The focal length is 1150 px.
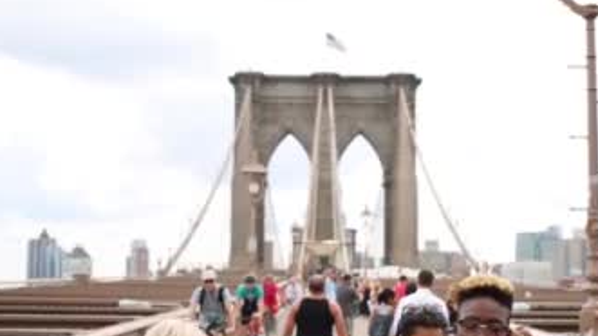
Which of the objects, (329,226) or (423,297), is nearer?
(423,297)

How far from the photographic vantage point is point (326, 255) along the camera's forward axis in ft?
207

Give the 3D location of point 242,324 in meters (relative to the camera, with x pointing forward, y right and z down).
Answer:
(17.51, -0.85, 2.38)

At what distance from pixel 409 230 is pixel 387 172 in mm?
4867

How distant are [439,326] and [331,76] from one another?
68157mm

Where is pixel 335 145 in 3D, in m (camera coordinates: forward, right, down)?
(70.14, 2.22, -1.38)

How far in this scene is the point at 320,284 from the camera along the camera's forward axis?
33.6 ft

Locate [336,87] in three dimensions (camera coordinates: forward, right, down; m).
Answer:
(73.52, 2.44, -5.17)

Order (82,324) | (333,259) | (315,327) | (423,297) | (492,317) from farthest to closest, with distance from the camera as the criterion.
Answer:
(333,259)
(82,324)
(315,327)
(423,297)
(492,317)

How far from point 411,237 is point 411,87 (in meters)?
9.74

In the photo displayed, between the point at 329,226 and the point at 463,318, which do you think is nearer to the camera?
the point at 463,318

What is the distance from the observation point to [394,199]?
235 ft

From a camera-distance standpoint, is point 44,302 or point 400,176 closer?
point 44,302

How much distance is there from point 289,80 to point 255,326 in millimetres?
55259

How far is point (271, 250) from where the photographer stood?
78.2 metres

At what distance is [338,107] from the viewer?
74.2m

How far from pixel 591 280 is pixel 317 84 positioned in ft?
210

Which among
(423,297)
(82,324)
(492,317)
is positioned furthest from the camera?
(82,324)

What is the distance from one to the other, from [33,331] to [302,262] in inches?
1747

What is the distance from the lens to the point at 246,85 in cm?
7220

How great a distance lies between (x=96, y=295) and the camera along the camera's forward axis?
28033mm

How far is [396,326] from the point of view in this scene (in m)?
4.86

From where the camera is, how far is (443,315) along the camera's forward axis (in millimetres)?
4785
